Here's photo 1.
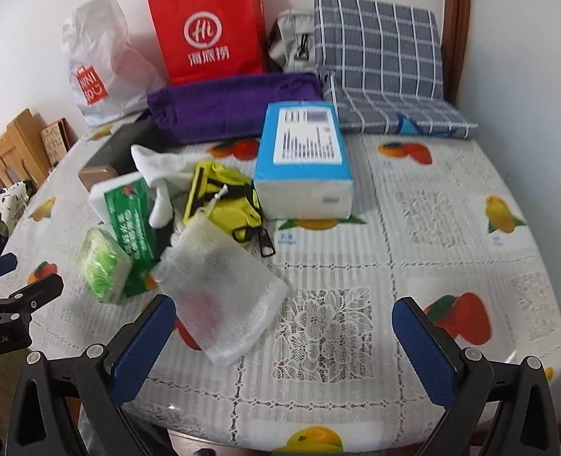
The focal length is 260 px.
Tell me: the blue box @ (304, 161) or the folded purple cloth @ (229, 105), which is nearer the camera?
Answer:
The closer one is the blue box.
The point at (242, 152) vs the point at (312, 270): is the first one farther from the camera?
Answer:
yes
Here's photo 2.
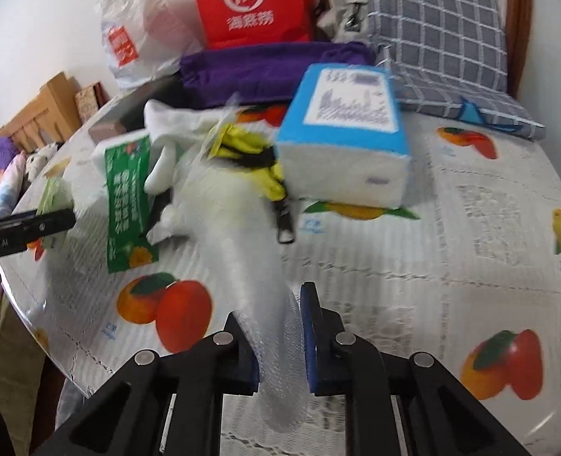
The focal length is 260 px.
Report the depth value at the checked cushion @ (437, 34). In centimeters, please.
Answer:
That's 26.6 cm.
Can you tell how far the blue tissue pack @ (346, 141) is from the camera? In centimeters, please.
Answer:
About 15.0 cm.
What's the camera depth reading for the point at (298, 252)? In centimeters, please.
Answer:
About 17.2 cm.
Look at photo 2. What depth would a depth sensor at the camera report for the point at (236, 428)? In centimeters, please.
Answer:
11.0 cm, roughly.
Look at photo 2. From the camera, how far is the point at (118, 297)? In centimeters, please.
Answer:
I'd estimate 16.7 cm.
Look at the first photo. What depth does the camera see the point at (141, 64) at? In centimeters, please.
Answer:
The depth is 43.7 cm.
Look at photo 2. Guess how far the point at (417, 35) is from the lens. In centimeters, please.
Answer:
I'd estimate 27.7 cm.
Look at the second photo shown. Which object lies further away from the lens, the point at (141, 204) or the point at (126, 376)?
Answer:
The point at (141, 204) sits farther back.
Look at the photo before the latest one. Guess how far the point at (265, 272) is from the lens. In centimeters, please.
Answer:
Roughly 21.8 cm from the viewpoint.
